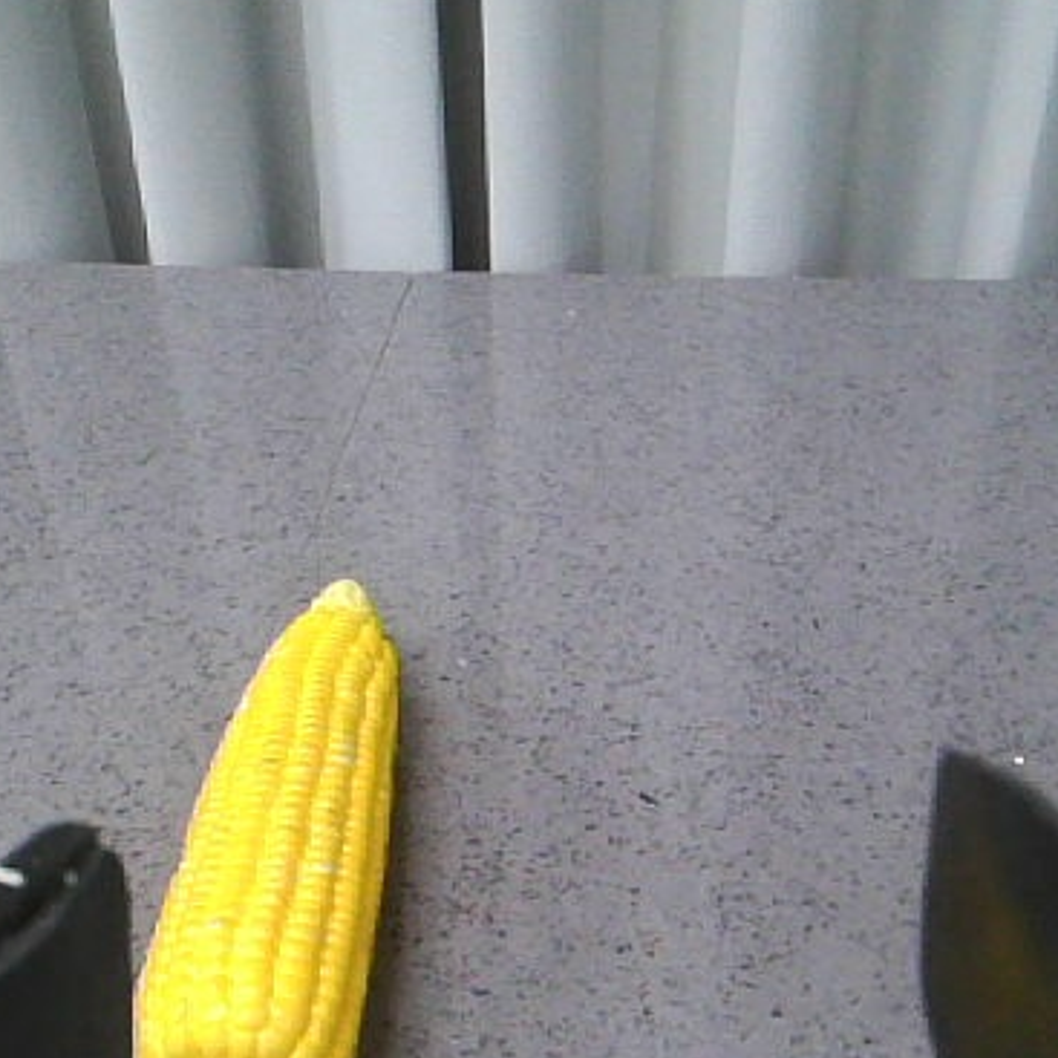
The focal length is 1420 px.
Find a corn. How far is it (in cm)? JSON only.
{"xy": [258, 970], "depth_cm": 28.9}
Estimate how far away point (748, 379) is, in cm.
60.1
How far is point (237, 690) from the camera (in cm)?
43.9
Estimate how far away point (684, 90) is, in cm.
66.7
